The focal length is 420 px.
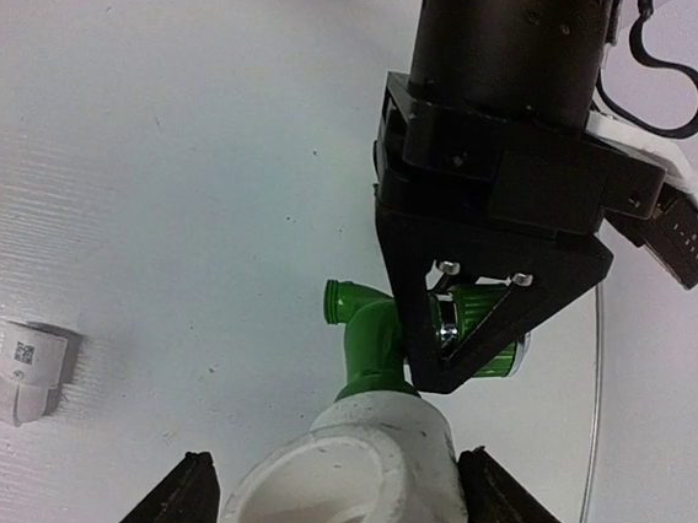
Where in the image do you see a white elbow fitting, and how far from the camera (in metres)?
(355, 484), 0.080 metres

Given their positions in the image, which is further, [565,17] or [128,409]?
[128,409]

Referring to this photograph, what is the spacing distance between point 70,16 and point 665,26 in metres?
0.717

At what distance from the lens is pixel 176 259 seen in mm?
252

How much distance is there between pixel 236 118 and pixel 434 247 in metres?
0.234

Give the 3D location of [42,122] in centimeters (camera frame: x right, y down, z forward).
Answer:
(-20.5, -9.5, 22.2)

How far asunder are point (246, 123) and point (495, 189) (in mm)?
247

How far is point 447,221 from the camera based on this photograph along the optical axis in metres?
0.098

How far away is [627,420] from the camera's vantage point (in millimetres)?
417

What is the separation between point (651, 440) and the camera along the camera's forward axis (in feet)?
1.241

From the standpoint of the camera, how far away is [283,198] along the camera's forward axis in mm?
293

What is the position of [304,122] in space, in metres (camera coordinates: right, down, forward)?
(-0.034, -0.108, 0.314)

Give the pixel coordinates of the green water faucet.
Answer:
(368, 330)

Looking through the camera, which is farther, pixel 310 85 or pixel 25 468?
pixel 310 85

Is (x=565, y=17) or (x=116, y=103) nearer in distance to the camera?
(x=565, y=17)

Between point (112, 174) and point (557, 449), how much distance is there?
18.48 inches

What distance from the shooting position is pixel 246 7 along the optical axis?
1.023 ft

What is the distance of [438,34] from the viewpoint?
99 mm

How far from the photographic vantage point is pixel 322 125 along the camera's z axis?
1.053 feet
